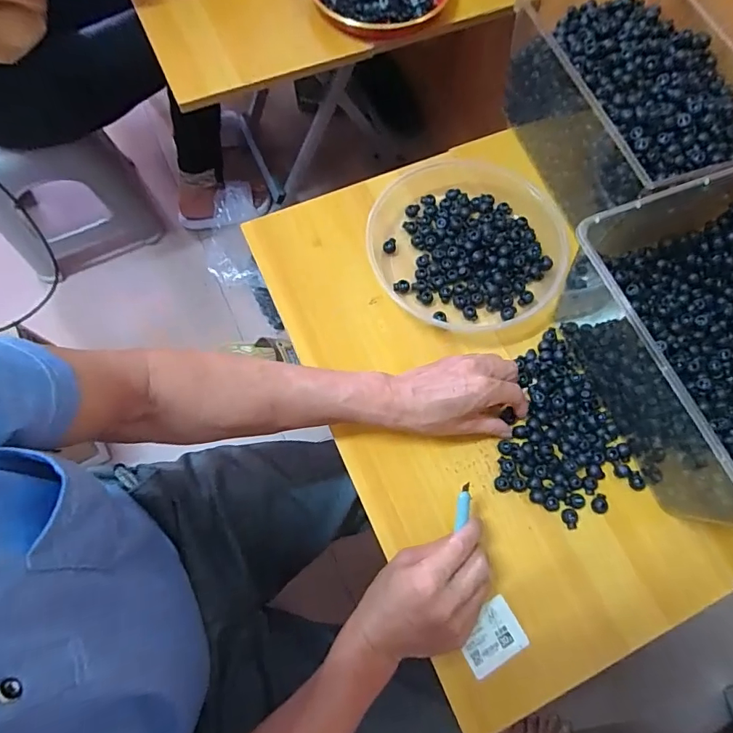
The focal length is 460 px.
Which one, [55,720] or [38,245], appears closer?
[55,720]

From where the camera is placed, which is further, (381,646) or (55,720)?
(381,646)

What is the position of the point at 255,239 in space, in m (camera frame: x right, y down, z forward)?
(-0.138, -0.158, 0.585)

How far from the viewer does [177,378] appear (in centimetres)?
38.2

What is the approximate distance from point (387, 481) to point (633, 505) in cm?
25.8

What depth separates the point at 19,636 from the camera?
0.750ft

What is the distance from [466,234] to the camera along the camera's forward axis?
558 millimetres

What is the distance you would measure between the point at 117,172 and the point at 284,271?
0.90m

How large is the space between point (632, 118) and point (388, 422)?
1.331ft

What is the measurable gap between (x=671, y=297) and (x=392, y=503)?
1.242ft

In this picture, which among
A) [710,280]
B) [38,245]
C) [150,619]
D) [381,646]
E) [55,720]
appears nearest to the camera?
[55,720]

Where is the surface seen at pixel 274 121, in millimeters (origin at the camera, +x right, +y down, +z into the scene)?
(-273, -728, 1403)

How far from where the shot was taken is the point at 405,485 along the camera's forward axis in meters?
0.47

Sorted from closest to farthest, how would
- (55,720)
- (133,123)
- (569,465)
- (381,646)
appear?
(55,720)
(381,646)
(569,465)
(133,123)

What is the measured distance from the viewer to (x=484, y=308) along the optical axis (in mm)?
536

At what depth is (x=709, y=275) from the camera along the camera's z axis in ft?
1.68

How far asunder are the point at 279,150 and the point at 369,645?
4.685 feet

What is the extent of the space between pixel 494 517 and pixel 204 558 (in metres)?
0.32

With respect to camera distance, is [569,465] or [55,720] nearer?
[55,720]

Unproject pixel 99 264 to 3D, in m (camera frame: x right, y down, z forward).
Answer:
(-0.653, -0.250, 1.166)

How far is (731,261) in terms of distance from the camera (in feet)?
1.65

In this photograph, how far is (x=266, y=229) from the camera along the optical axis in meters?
0.58

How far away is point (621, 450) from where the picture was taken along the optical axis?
18.32 inches
